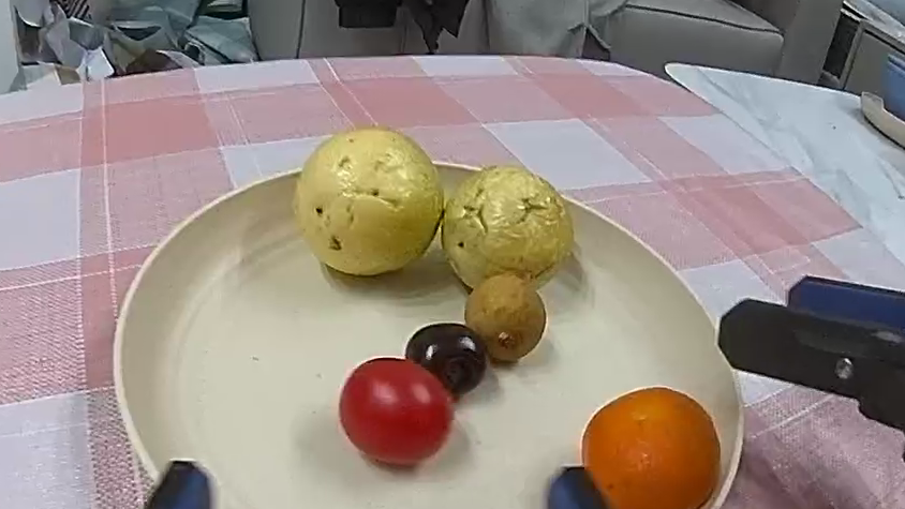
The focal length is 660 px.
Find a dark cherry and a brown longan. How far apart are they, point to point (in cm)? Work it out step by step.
Dark cherry: at (447, 358), depth ≈ 19.4 cm
Brown longan: at (506, 320), depth ≈ 20.4 cm
Gap in the image plane ≈ 2.2 cm
Depth gap = 20.4 − 19.4 = 1.0 cm
Straight-line distance = √(gap in the image plane² + depth gap²) = √(2.2² + 1.0²) = 2.4 cm
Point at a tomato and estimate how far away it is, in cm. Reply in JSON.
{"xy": [394, 412], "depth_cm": 17.0}
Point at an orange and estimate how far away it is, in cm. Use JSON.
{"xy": [651, 454], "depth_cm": 15.8}
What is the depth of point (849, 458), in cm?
20.3
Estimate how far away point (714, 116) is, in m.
0.449
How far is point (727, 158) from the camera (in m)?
0.392
